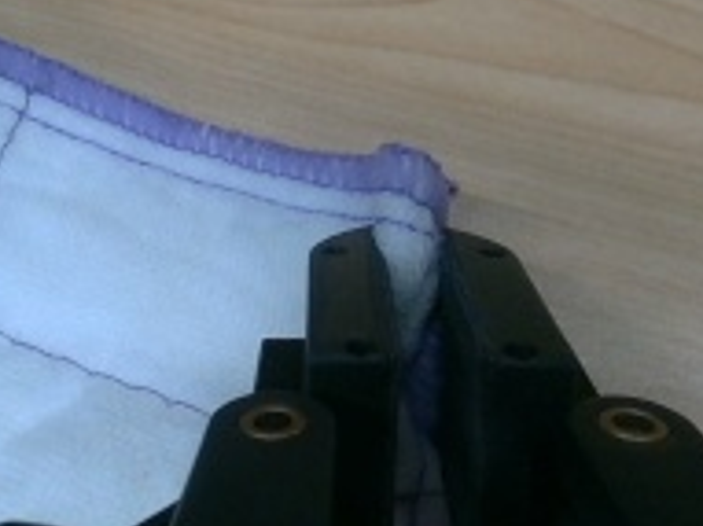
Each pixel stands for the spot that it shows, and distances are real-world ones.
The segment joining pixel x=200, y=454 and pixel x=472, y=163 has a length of 0.079 m.
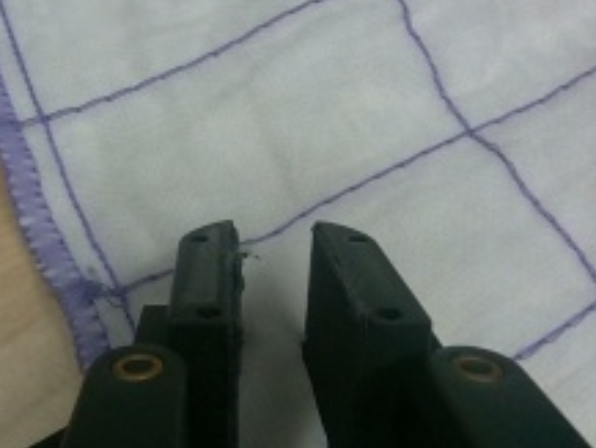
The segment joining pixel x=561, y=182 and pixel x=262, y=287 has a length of 0.077 m.
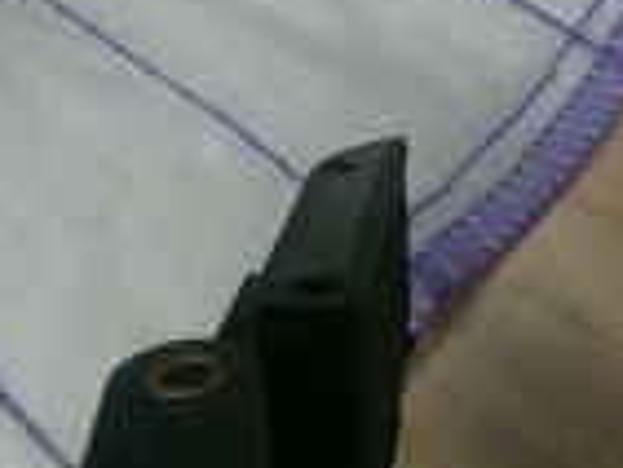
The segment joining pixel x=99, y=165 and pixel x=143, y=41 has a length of 0.022 m.
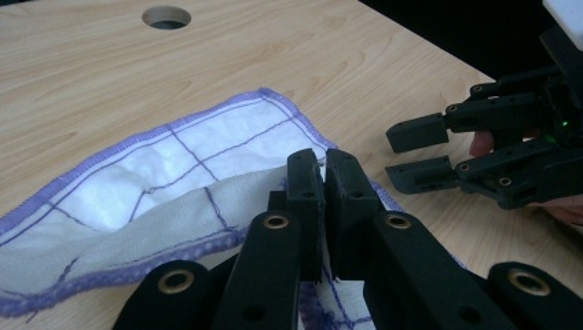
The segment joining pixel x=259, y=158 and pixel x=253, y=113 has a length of 0.047 m.
